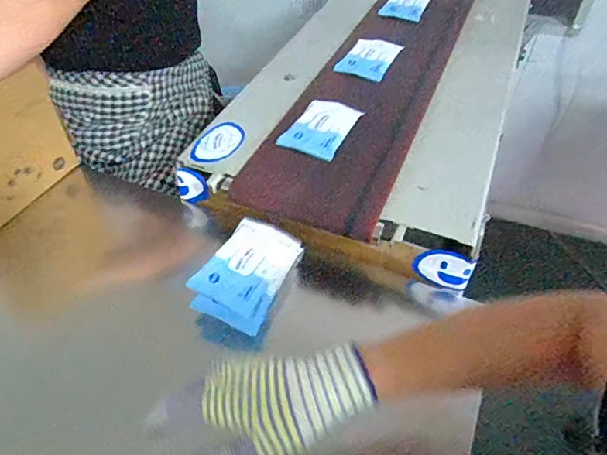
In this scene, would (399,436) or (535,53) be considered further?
(535,53)

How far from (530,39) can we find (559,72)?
0.532 feet

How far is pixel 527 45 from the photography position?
1747mm

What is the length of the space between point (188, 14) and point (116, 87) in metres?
0.22

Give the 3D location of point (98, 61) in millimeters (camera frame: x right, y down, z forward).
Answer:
(-390, -316, 878)

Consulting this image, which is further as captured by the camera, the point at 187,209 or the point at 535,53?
the point at 535,53

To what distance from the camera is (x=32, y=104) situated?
2.242 ft

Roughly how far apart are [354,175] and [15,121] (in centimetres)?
49.8

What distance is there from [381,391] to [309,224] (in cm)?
24.4

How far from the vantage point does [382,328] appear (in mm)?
705

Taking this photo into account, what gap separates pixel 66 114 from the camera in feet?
2.97

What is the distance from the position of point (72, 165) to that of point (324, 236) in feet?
1.50

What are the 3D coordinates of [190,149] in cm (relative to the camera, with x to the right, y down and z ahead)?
(-16.9, -11.7, 69.9)

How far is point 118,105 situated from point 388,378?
2.352ft

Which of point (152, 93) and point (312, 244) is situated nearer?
point (312, 244)

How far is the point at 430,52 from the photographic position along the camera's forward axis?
1026 millimetres

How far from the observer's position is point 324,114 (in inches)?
28.50

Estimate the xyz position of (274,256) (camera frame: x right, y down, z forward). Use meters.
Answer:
(-0.037, 0.037, 0.592)

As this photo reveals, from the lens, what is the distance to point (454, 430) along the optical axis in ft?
1.71

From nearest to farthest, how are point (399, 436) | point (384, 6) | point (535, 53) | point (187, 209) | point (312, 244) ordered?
1. point (399, 436)
2. point (312, 244)
3. point (187, 209)
4. point (384, 6)
5. point (535, 53)

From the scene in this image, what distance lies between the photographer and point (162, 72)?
0.95m

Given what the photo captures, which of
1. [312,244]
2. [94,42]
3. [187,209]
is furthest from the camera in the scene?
[94,42]

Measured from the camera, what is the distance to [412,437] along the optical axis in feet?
1.79
